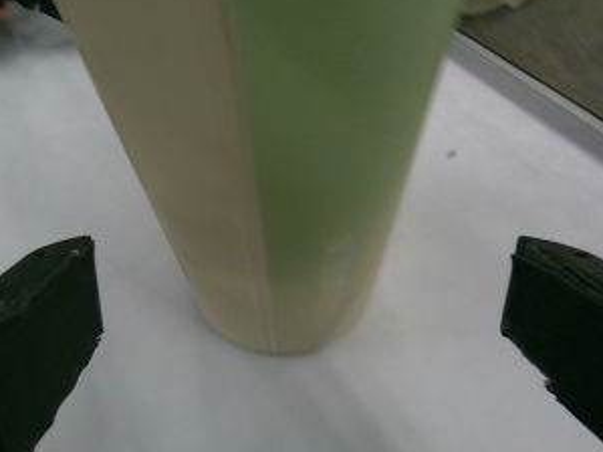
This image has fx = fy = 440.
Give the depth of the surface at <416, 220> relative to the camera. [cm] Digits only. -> 20.9
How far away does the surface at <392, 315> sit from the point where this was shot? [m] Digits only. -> 0.184
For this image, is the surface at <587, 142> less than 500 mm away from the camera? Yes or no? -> yes
